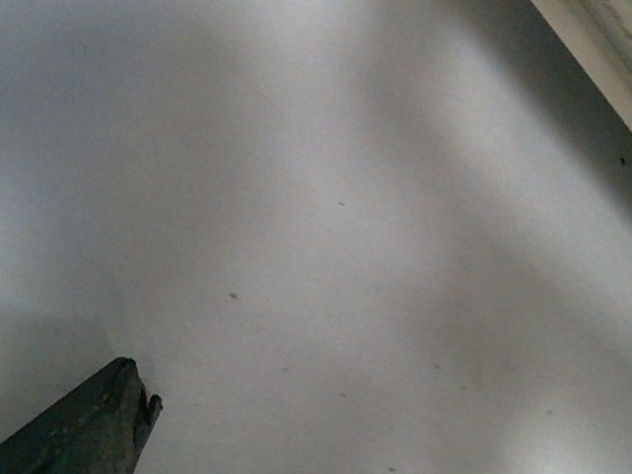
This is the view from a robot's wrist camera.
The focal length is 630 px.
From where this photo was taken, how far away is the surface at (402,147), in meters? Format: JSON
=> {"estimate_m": 0.15}
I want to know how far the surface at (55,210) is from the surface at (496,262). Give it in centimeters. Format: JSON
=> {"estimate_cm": 12}
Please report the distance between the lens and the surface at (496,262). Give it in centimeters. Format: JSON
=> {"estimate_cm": 17}
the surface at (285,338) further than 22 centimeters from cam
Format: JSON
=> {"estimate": false}
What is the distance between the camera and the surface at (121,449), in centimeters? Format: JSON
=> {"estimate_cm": 9}
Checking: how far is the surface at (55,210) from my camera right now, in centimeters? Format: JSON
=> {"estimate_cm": 10}
